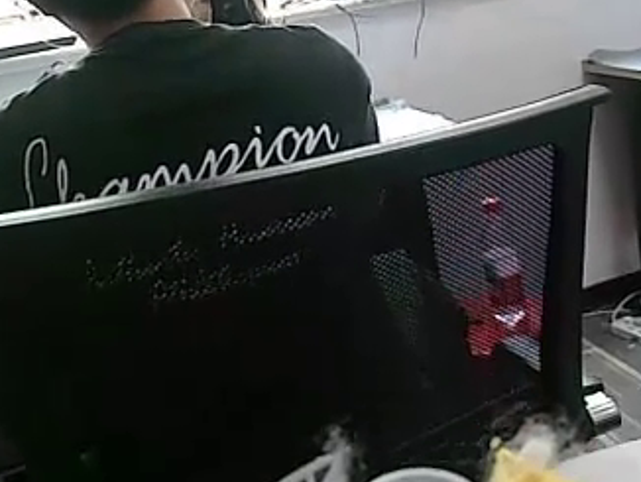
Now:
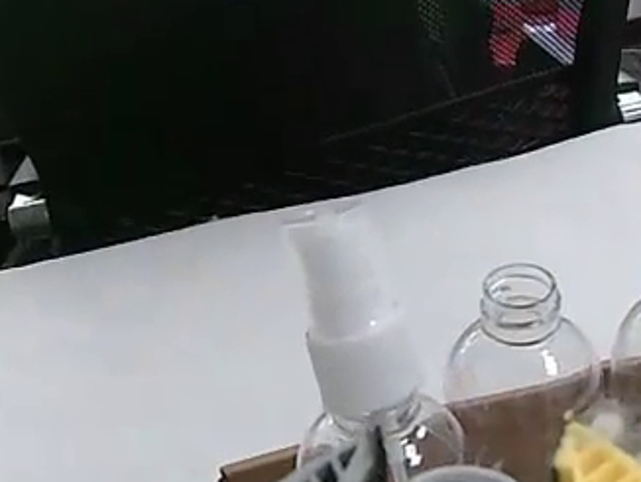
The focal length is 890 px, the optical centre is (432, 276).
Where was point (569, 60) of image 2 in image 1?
[536, 366]
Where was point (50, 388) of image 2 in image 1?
out of view
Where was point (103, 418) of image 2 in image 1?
out of view
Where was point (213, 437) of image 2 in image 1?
out of view
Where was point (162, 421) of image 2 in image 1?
out of view
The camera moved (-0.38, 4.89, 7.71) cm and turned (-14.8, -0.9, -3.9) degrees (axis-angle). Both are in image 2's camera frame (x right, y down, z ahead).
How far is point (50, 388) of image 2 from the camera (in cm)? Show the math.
In image 1: out of view, so can't triangulate
Estimated depth ≈ 38.7 cm
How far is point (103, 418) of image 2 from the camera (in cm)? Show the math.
In image 1: out of view, so can't triangulate
Estimated depth ≈ 37.1 cm
